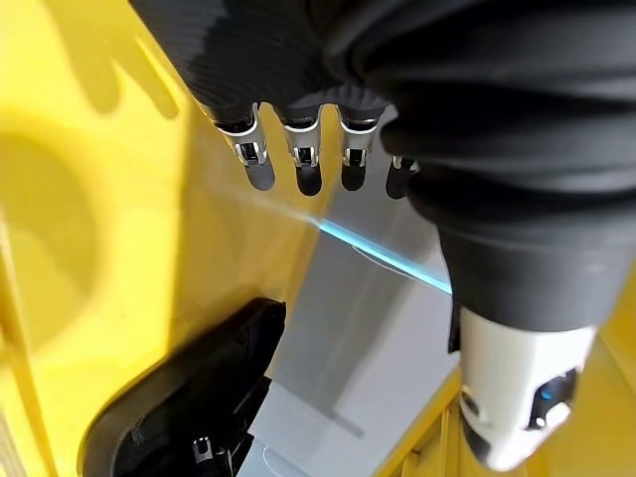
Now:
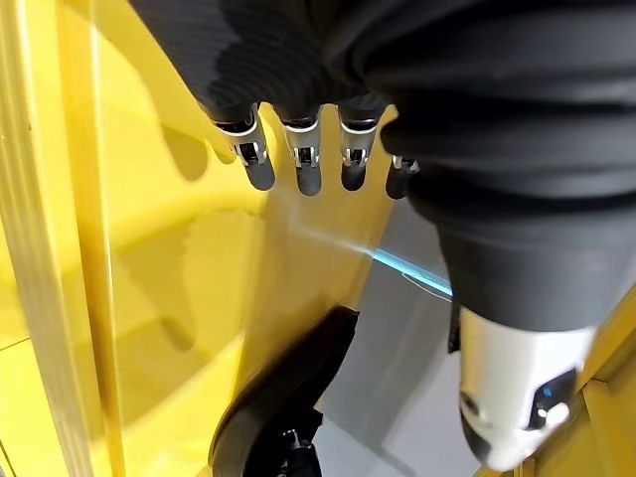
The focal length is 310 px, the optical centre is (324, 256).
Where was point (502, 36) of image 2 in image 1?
on the gripper
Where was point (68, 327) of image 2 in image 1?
out of view
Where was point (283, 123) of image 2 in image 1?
on the gripper
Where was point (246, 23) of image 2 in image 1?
on the gripper
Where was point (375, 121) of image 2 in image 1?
on the gripper
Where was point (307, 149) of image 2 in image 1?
on the gripper
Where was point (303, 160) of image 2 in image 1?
on the gripper
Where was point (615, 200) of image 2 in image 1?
on the gripper
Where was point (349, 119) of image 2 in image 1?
on the gripper
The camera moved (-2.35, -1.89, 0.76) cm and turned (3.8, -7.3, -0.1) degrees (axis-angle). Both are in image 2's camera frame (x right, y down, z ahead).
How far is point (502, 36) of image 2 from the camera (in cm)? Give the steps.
Same point in image 1: it moves with the camera, so can't triangulate
Depth ~ 4.1 cm
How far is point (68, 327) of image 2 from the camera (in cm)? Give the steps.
Same point in image 1: out of view, so can't triangulate
Depth ~ 13.7 cm
